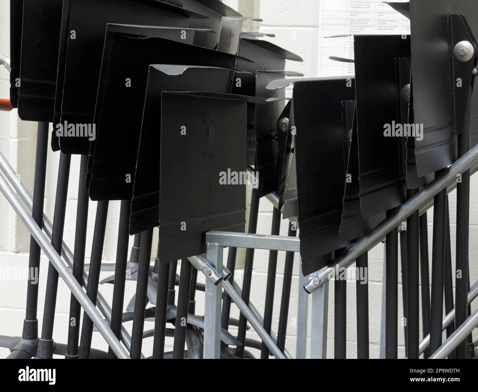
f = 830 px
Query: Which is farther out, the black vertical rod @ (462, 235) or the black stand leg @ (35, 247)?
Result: The black stand leg.
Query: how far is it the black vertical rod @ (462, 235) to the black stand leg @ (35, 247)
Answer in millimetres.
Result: 870 mm.
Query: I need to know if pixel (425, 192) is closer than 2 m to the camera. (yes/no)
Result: Yes.
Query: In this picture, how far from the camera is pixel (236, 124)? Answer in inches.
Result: 59.1 in.
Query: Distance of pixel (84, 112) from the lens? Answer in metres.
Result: 1.505 m.
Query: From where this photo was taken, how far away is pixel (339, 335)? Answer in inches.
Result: 56.9 in.
